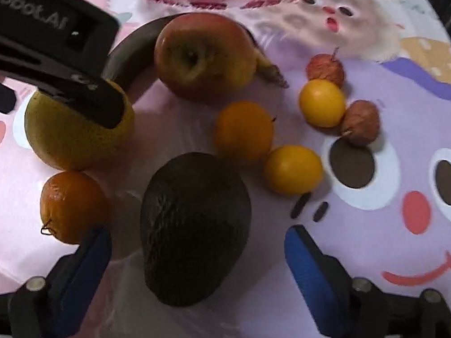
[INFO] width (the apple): 6.7 cm
